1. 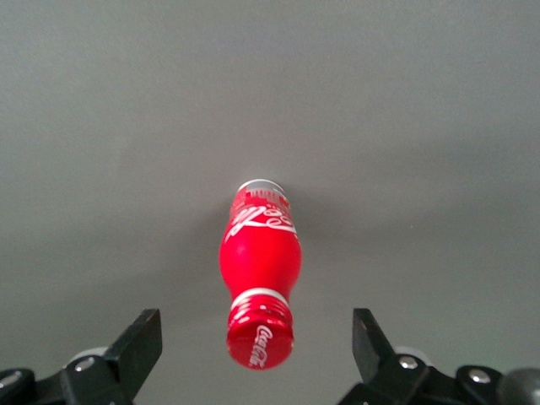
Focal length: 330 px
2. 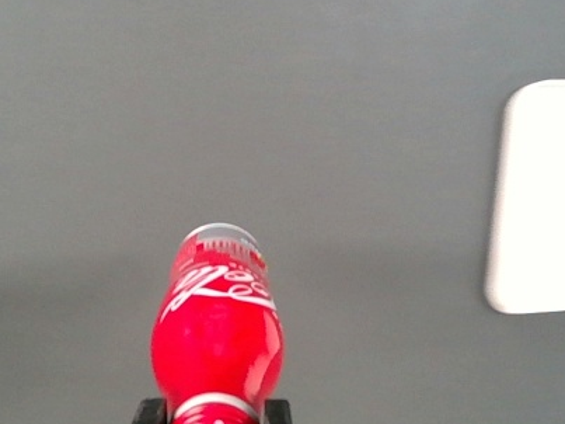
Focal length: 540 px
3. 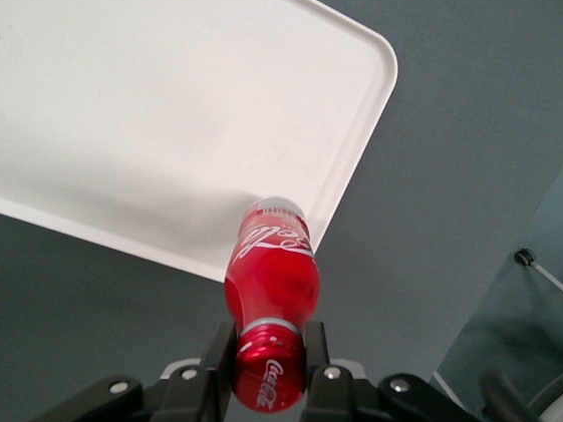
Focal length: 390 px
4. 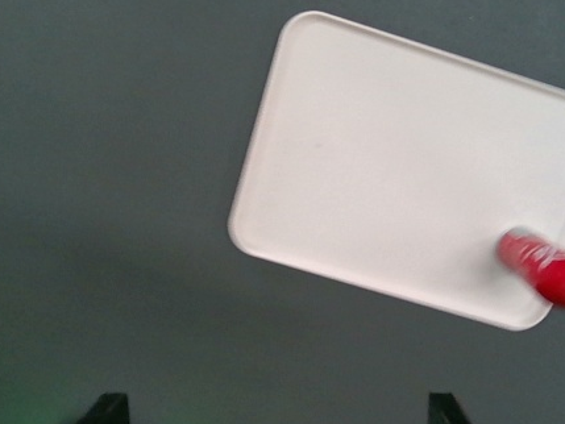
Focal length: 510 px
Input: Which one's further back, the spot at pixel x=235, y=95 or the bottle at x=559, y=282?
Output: the spot at pixel x=235, y=95
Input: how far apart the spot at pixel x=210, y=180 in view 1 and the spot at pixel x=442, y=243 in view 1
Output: about 0.241 m
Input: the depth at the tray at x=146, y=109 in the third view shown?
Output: about 0.317 m
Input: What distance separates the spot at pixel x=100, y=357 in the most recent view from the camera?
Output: about 0.600 m
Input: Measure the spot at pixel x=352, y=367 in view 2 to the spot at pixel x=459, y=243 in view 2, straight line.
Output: about 0.180 m
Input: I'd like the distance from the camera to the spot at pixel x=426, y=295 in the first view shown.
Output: about 0.348 m
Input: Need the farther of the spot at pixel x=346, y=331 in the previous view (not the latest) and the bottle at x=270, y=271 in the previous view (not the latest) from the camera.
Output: the spot at pixel x=346, y=331 in the previous view (not the latest)
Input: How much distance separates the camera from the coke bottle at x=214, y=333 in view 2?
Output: about 0.178 m
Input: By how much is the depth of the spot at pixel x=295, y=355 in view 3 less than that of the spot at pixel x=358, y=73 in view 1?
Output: 0.147 m
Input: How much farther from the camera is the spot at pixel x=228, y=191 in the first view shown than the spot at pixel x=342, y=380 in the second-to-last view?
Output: 0.201 m
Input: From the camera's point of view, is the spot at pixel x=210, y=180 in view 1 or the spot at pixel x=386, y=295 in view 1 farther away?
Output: the spot at pixel x=386, y=295 in view 1
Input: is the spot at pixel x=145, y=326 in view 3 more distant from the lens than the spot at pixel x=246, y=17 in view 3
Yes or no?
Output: yes
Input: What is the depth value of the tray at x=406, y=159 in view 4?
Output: about 0.537 m
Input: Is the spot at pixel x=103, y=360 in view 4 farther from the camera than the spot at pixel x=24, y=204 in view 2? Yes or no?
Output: yes
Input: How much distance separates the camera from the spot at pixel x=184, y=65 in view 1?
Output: about 0.268 m
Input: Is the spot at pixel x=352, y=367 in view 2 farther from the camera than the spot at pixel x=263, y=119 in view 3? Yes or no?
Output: yes
